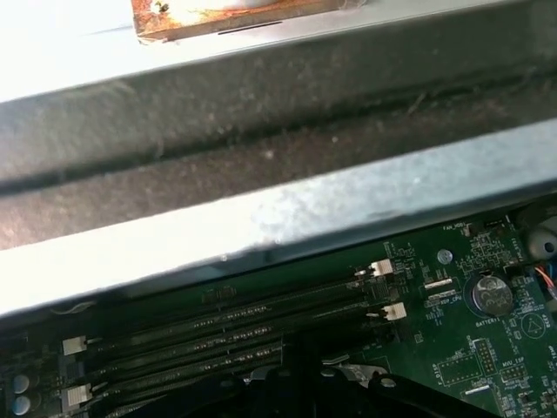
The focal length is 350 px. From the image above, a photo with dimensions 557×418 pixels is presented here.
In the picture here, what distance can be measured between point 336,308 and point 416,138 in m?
0.149

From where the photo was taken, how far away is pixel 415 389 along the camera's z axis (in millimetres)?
95

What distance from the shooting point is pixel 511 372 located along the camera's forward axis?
168mm

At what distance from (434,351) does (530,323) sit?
53 mm

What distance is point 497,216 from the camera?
0.186m

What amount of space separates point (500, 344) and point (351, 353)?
3.01 inches

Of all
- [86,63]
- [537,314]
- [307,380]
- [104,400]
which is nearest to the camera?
[307,380]

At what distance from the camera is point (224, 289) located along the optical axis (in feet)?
0.570

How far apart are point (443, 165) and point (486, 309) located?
6.70 inches

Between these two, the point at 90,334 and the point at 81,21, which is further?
the point at 81,21

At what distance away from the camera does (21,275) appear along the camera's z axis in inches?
1.12

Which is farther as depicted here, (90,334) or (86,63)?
(86,63)

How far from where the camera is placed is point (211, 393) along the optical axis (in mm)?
88

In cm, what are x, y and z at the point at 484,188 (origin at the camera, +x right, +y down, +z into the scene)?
(1.9, -0.2, 3.2)

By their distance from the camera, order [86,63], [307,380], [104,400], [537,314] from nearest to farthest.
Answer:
[307,380]
[104,400]
[537,314]
[86,63]

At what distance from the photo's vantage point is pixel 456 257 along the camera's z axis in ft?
0.593

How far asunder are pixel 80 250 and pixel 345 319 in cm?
15.6

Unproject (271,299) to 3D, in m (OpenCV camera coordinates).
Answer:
(-0.004, 0.043, 0.172)

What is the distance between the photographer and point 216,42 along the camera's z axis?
9.05 inches

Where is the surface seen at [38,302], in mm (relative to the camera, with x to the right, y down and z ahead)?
(-20, 7, 28)

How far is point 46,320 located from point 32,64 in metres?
0.169

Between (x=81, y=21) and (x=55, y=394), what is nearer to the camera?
(x=55, y=394)

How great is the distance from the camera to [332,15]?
9.32 inches
